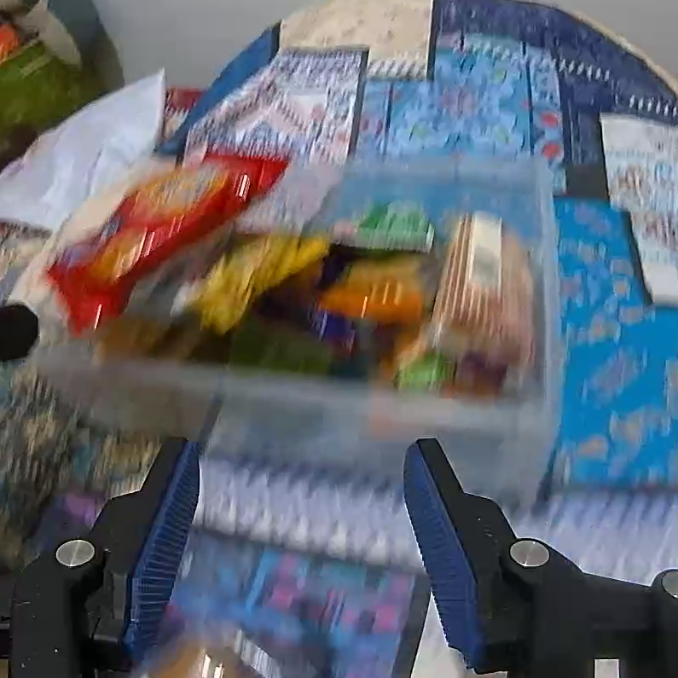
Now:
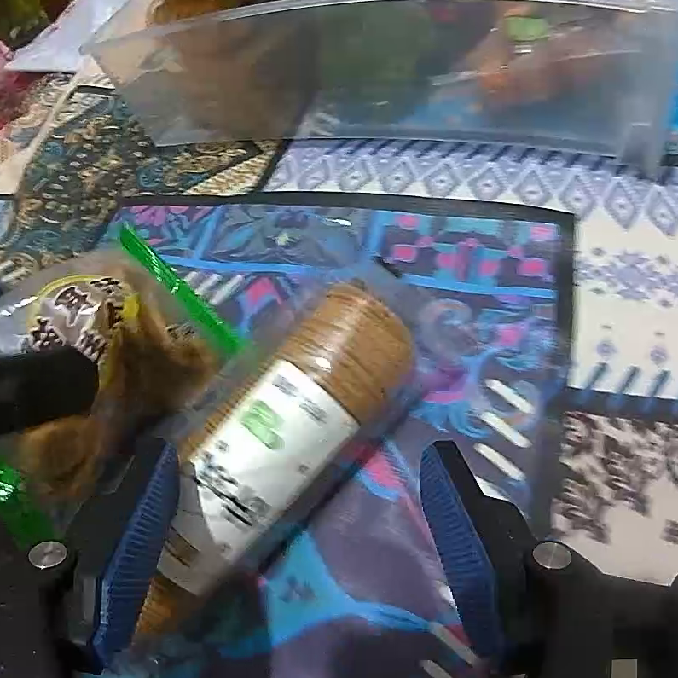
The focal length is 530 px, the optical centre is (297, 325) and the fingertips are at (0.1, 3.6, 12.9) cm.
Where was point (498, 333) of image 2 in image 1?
[346, 675]
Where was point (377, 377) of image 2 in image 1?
out of view
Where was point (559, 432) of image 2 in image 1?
out of view
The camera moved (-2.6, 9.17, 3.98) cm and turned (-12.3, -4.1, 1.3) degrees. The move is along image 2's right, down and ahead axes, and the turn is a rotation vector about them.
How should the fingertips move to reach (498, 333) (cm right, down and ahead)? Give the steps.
Match in image 1: (346, 675)
Lens distortion: too large to triangulate
Depth: about 15.1 cm
Right of the camera: about 6.0 cm
Down from the camera: about 0.2 cm
Offset = (right, down, depth) - fingertips = (6.0, 0.2, 15.1) - (0.1, 3.6, 12.9) = (5.9, -3.4, 2.2) cm
Between the fingers? no
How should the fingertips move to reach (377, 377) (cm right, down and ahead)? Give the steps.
Match in image 1: out of view, so can't triangulate
Depth: about 12.8 cm
Right of the camera = (x - centre x) * depth / focal length = (377 - 297) * 12.8 / 530 = 1.9 cm
Down from the camera = (y - centre y) * depth / focal length = (377 - 325) * 12.8 / 530 = 1.3 cm
Offset = (right, down, depth) - fingertips = (1.9, 1.3, 12.8) - (0.1, 3.6, 12.9) = (1.8, -2.3, -0.1) cm
Between the fingers? no
